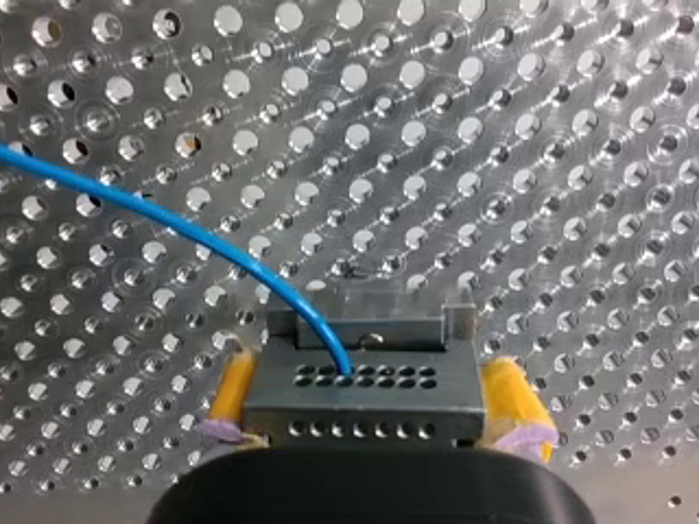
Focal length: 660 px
Operator: I'd like to know which is nearer the camera: the perforated worktop at (610,219) or the grey connector at (363,385).
Robot: grey connector
Operator: Which is nearest the camera out of point (70,481) and point (614,278)?
Robot: point (614,278)
Operator: Depth to point (202,308), please. Answer in centimeters. Roughly is fine.
Robot: 27
Operator: How far off is point (243,274) from whoever took this picture? Answer in centimeters. Roughly is fine.
Robot: 26
Operator: Along the viewing direction, how far away is point (628,295)? Answer in centimeters. Roughly is fine.
Robot: 26
Operator: In this picture, how far from the camera is point (652,332)? Answer in centimeters. Roughly is fine.
Robot: 27
